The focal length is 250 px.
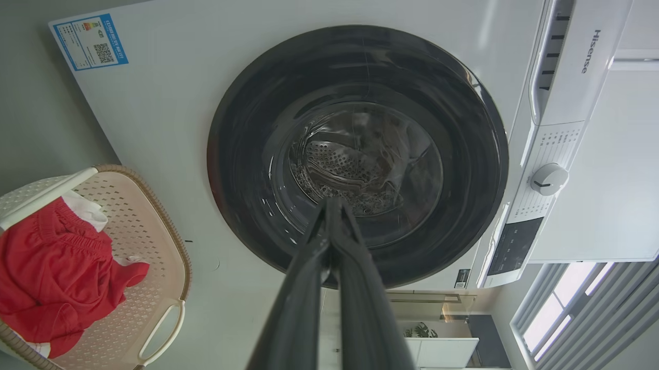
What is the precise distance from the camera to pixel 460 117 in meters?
0.362

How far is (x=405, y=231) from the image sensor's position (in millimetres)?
507

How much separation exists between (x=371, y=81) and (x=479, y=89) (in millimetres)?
149

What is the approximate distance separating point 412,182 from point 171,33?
0.457 m

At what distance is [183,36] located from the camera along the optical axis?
373 millimetres

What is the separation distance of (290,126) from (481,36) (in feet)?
0.994

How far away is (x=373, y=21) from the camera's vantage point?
13.53 inches

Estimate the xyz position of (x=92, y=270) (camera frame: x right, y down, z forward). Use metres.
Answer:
(-0.387, 0.138, 0.384)

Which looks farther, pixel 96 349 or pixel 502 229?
pixel 502 229

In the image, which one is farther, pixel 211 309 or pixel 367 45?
pixel 211 309

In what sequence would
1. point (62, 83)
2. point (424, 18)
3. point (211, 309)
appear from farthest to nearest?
1. point (211, 309)
2. point (62, 83)
3. point (424, 18)

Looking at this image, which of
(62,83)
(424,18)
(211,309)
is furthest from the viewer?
(211,309)

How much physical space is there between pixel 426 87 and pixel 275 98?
0.219 m

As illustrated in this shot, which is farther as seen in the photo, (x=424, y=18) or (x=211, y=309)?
(x=211, y=309)

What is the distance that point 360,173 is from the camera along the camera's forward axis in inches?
20.01

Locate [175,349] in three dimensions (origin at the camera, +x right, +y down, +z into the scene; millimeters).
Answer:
(-444, 476, 681)

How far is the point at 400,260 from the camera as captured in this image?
1.700 ft

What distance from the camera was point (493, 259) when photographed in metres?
0.566

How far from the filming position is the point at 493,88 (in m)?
0.363

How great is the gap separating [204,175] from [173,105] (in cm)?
13.2

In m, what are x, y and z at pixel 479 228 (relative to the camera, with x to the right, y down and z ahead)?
(0.261, 0.076, 0.432)

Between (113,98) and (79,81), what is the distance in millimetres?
65

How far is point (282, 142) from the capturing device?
0.450 m
